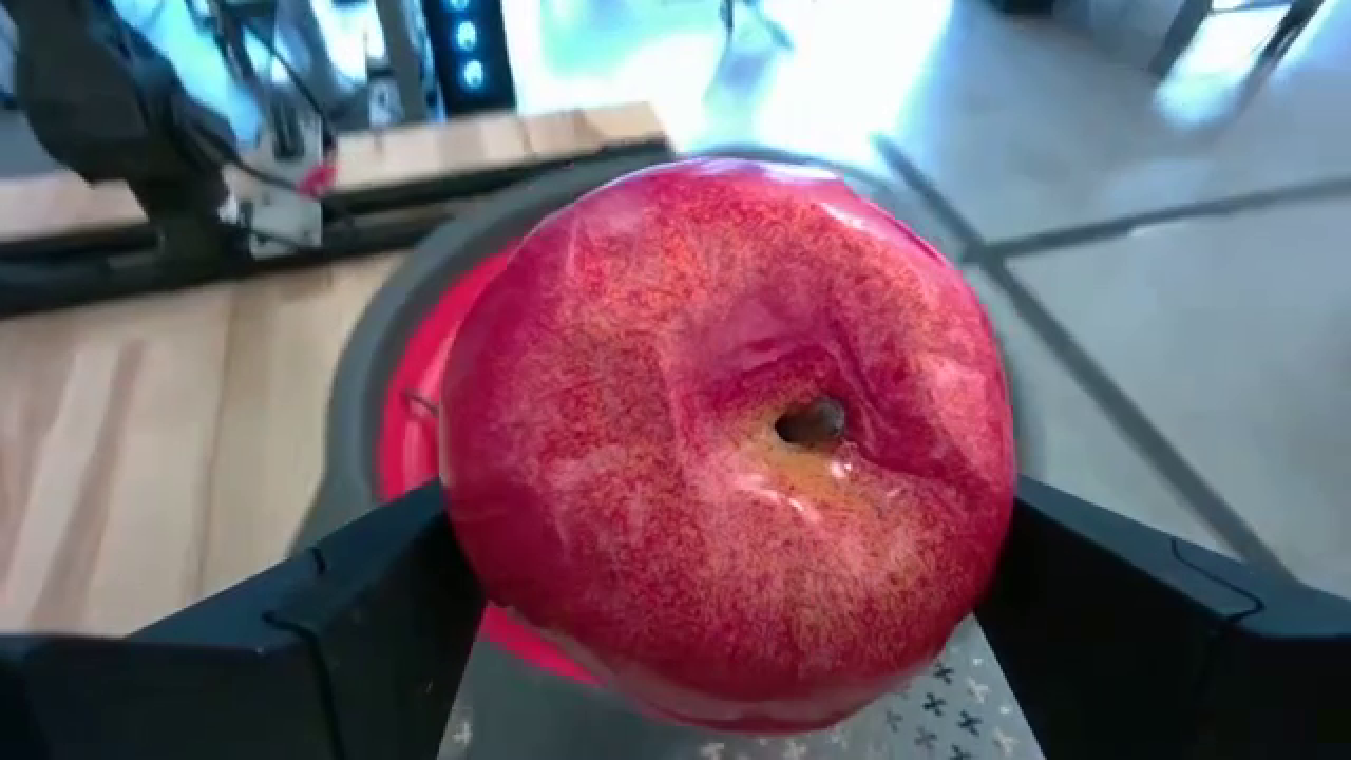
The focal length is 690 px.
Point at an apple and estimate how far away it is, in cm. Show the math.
Pixel: (727, 431)
Edges: (466, 323), (998, 556)
Apparent size = √((998 - 466)² + (556 - 323)²) = 581 px
Real size ≈ 7.0 cm
Depth = focal length · real size / apparent size = 690 · 7.0 / 581 = 8.3 cm
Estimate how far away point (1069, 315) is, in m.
1.798
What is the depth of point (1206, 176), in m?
2.266
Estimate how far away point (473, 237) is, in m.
0.237
